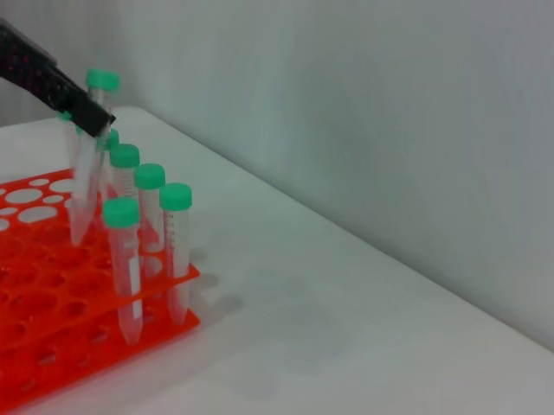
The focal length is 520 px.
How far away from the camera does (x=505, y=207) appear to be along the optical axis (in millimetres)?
427

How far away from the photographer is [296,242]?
0.54 meters

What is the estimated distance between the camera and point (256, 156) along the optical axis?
0.66m

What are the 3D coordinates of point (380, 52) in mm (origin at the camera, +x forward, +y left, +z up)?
(467, -87, 139)

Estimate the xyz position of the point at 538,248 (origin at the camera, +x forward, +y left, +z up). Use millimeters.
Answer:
(417, -202, -31)

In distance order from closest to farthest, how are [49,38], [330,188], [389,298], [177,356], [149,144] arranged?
1. [177,356]
2. [389,298]
3. [330,188]
4. [149,144]
5. [49,38]

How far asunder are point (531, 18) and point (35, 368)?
41.7 cm

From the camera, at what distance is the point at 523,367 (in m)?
0.41

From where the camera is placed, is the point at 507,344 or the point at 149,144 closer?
the point at 507,344

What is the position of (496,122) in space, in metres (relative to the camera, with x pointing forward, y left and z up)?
(0.409, -0.165, 0.067)

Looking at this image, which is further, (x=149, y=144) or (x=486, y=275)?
(x=149, y=144)

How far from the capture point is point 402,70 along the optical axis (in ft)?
1.50

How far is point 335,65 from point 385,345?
0.27 m

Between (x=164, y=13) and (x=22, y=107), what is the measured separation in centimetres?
57.3

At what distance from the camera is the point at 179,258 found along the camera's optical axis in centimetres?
37.7

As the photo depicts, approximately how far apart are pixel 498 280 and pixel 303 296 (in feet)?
0.55

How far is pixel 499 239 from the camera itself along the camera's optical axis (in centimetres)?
44.0

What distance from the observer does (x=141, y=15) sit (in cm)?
75.1

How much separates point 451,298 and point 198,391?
245mm

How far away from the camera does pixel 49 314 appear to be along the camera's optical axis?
1.129 ft

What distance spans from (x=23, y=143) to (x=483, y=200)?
1.871ft

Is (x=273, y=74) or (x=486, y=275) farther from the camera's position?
(x=273, y=74)

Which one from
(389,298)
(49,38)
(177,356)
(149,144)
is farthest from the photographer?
(49,38)
